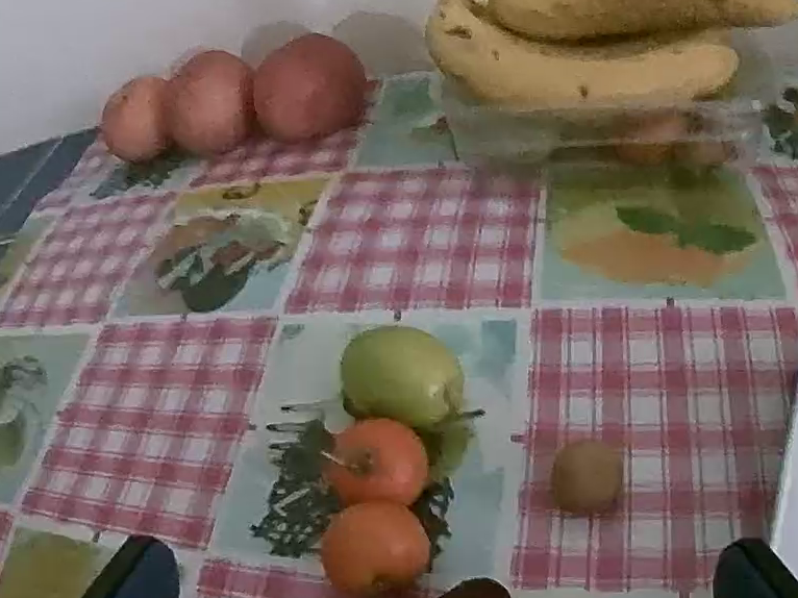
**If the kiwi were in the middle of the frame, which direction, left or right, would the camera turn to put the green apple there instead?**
left

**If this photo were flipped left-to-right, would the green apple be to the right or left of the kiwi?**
right

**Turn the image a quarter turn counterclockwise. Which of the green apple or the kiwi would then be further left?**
the green apple

